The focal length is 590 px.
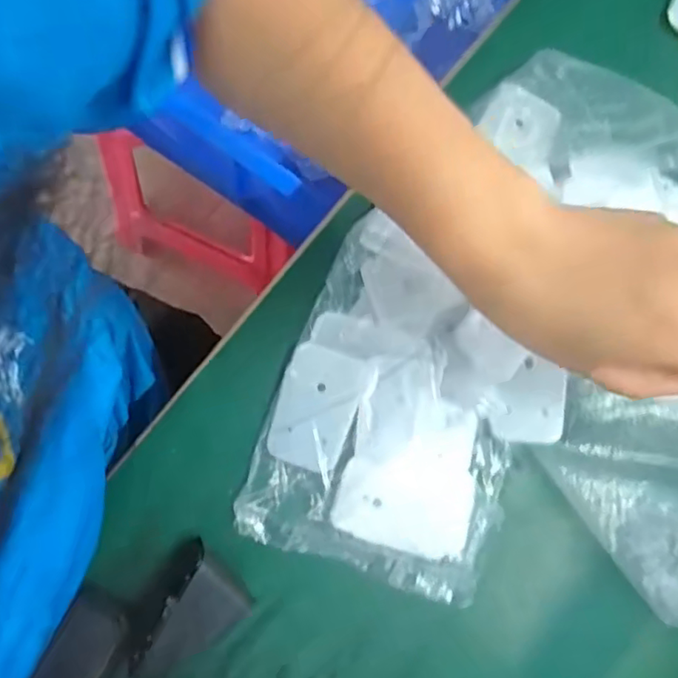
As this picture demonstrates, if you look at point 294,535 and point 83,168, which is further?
point 83,168

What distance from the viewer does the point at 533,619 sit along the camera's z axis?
0.34 m

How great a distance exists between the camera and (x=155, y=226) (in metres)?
0.90

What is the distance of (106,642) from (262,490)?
0.11m

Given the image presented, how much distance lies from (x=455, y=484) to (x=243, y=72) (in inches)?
9.58

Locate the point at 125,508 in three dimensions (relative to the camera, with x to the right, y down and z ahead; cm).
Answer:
(-12.0, 9.5, 31.8)

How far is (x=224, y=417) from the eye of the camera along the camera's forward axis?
1.100ft

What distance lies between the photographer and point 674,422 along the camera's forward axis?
356 mm

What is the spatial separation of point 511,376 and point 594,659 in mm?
165

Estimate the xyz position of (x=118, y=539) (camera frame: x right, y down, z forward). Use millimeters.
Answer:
(-122, 111, 312)

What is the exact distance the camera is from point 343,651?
322 mm

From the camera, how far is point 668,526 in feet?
1.14

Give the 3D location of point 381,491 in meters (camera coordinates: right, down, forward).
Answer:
(0.023, 0.086, 0.331)

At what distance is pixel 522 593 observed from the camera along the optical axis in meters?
0.34

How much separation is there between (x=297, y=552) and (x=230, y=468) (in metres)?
0.06

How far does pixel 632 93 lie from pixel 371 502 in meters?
0.26

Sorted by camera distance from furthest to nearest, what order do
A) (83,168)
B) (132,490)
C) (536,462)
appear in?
(83,168), (536,462), (132,490)

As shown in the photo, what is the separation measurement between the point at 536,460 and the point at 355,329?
0.436 ft

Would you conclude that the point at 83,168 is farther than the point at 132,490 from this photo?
Yes

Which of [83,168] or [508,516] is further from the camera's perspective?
[83,168]

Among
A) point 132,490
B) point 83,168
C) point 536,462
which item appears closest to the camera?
point 132,490

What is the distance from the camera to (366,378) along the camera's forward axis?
33.8cm

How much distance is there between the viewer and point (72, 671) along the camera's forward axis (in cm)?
28.5
